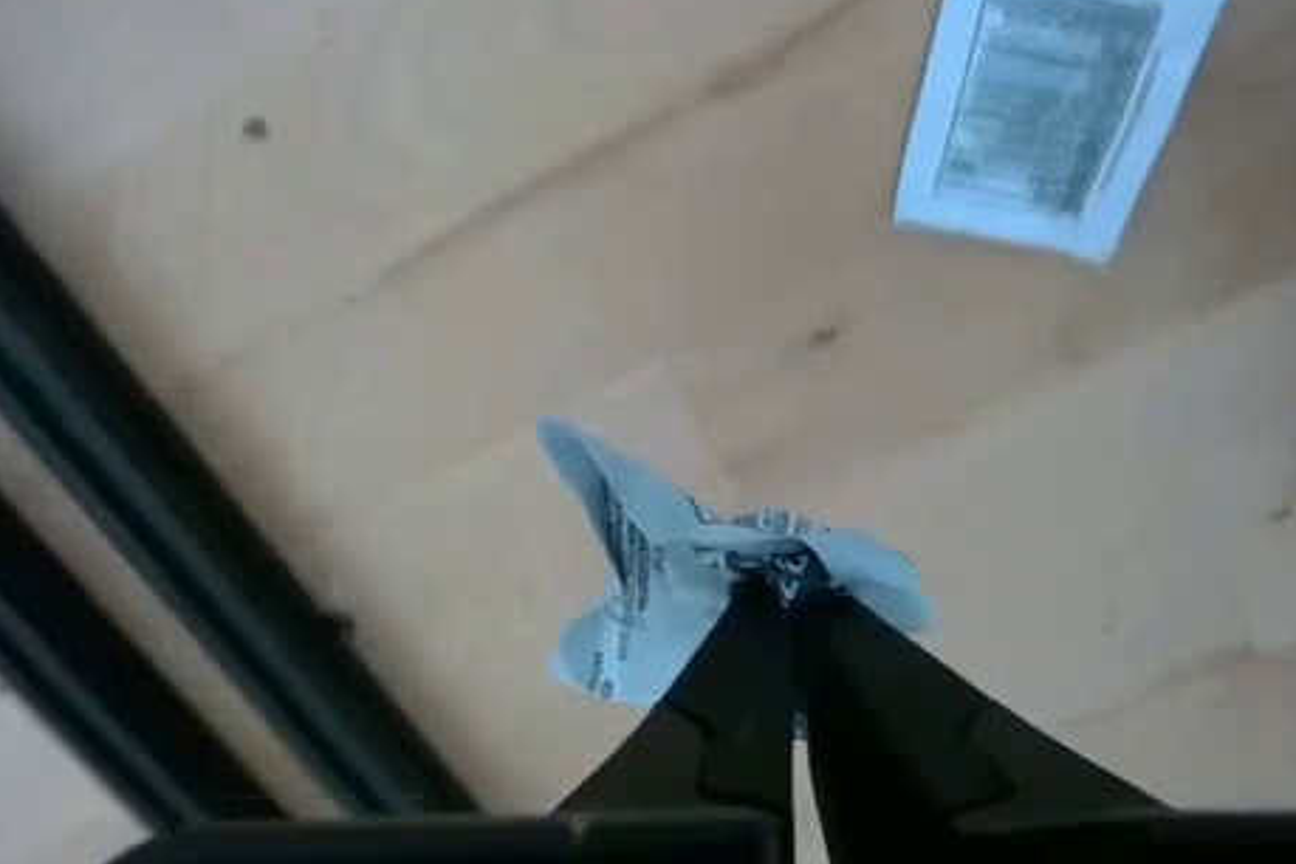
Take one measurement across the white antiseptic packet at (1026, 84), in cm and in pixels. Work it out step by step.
Actual span ≈ 4.9 cm
Endpoints: (930, 61), (1174, 121)
Span in pixels = √((1174 − 930)² + (121 − 61)²) = 251 px
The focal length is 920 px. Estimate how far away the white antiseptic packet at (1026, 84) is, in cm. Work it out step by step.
Depth = focal length × actual span / span in pixels = 920 × 4.9 / 251 = 18.0 cm
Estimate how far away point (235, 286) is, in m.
0.20
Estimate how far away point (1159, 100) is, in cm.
17.7
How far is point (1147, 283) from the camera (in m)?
0.19
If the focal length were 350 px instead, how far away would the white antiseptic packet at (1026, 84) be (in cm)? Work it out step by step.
Depth = focal length × actual span / span in pixels = 350 × 4.9 / 251 = 6.8 cm
